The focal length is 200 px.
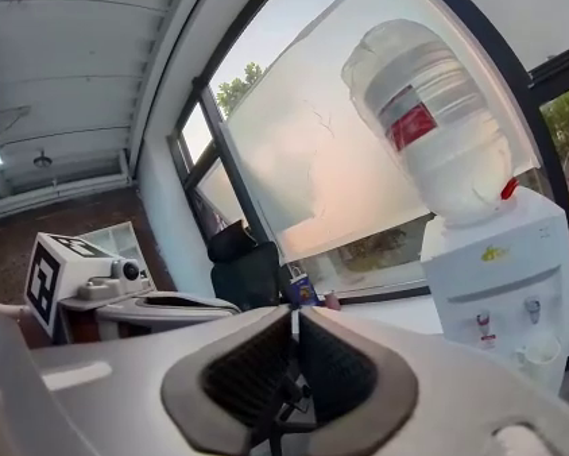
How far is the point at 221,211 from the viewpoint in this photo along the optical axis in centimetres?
203.7

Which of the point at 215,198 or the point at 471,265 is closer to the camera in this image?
the point at 471,265

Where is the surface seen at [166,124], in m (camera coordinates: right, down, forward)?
(-1.338, -1.136, 1.950)

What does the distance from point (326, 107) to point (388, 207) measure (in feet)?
2.057

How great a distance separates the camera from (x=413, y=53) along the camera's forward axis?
0.269m

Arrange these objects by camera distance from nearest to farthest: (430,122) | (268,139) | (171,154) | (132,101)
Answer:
1. (430,122)
2. (268,139)
3. (132,101)
4. (171,154)

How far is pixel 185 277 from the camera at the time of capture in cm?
230.0

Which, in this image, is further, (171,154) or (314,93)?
(171,154)

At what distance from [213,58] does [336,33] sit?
1.113m

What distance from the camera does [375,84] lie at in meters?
0.343

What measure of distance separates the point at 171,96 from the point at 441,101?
2148mm

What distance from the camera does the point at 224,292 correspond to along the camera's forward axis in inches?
45.30

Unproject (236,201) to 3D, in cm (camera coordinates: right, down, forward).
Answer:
(-43.5, -23.6, 181.3)

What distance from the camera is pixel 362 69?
0.343 metres

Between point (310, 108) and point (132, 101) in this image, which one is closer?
point (310, 108)

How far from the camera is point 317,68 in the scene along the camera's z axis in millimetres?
923

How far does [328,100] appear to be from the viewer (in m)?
0.959

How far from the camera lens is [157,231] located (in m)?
2.598

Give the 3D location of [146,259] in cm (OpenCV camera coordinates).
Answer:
(-195.8, 47.4, 260.0)

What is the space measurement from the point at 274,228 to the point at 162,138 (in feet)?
6.121

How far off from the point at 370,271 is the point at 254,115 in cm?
134.4

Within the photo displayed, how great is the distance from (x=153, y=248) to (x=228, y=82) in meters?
2.467

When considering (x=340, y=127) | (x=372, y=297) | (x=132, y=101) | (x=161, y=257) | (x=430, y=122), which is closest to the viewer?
(x=430, y=122)
